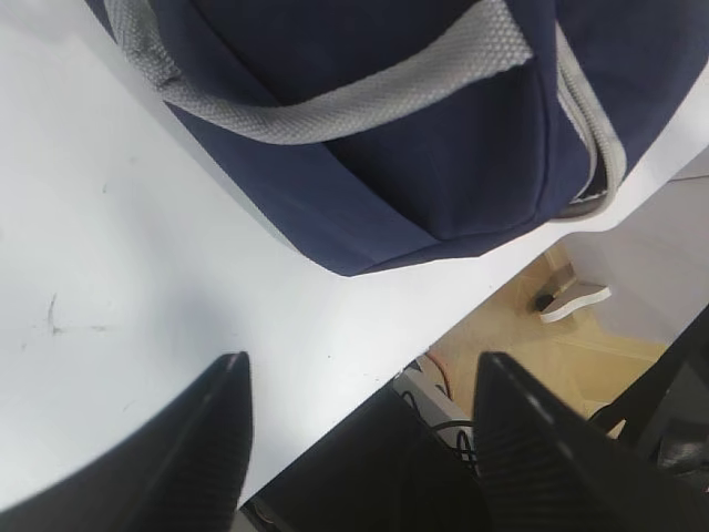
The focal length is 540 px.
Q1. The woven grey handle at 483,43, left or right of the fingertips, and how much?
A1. The lateral move that lines the hand up with the woven grey handle at 483,43 is 3 cm right.

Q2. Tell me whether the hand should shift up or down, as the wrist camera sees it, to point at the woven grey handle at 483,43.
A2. In the camera picture, the jaws need to travel toward the woven grey handle at 483,43 by going up.

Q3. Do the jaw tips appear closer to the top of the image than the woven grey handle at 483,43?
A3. No.

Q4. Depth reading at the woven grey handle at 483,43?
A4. The woven grey handle at 483,43 lies at roughly 14 cm from the camera.

